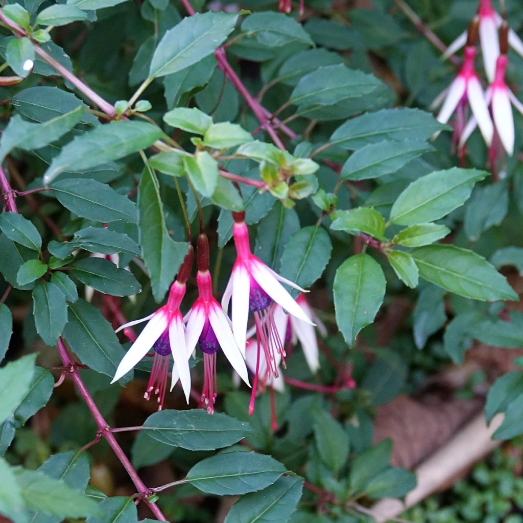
1. Say the depth of the green leaf at (157, 237).
a. 14.5 cm
b. 7.7 cm
c. 27.3 cm
c. 27.3 cm
2. Estimate the physical length of the white petal at (240, 305) from the picture.
a. 2.8 cm
b. 1.7 cm
a. 2.8 cm
3. I need the width of the green leaf at (157, 237).
1.3 cm
4. For this image, determine the depth of the white petal at (240, 305).
a. 29.1 cm
b. 14.8 cm
a. 29.1 cm
5. need width of the pink stem at (106, 430)
0.4 cm
6. What's the overall length of the green leaf at (157, 237)?
a. 3.7 cm
b. 1.7 cm
a. 3.7 cm
